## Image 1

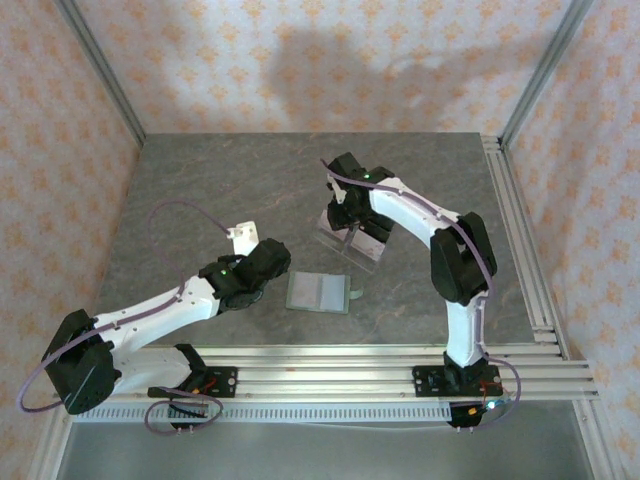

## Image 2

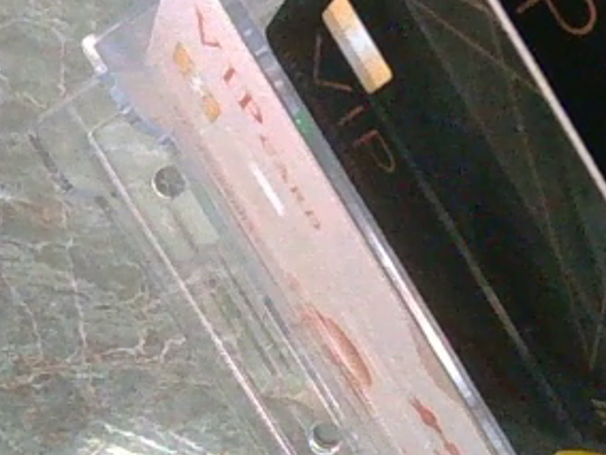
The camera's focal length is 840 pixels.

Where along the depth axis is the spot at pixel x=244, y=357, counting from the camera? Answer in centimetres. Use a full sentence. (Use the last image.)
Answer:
From where the picture was taken, the spot at pixel x=244, y=357 is about 17.8 centimeters away.
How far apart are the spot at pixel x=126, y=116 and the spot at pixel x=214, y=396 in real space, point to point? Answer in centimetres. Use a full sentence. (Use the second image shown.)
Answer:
The Euclidean distance from the spot at pixel x=126, y=116 to the spot at pixel x=214, y=396 measures 6.1 centimeters.
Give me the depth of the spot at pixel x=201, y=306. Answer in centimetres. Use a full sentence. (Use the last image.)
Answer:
The camera's distance to the spot at pixel x=201, y=306 comes out to 17.8 centimeters.
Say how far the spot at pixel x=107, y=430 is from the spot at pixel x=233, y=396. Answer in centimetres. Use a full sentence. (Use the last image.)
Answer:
The real-world distance between the spot at pixel x=107, y=430 and the spot at pixel x=233, y=396 is approximately 2.9 centimeters.
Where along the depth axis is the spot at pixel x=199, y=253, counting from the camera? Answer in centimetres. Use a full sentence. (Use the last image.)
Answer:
The scene depth at the spot at pixel x=199, y=253 is 17.6 centimeters.
